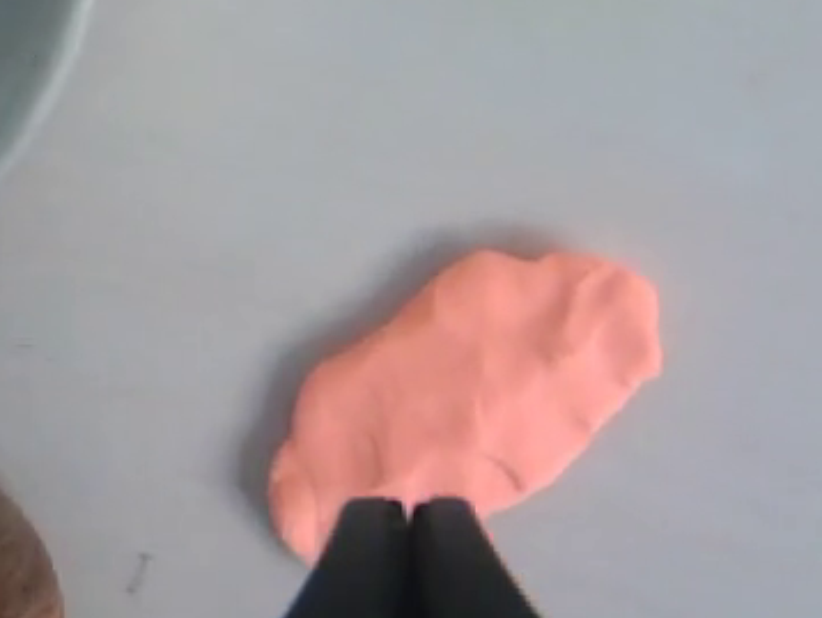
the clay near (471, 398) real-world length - 8.6cm
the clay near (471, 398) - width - 4.3cm
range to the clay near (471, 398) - 21.0cm
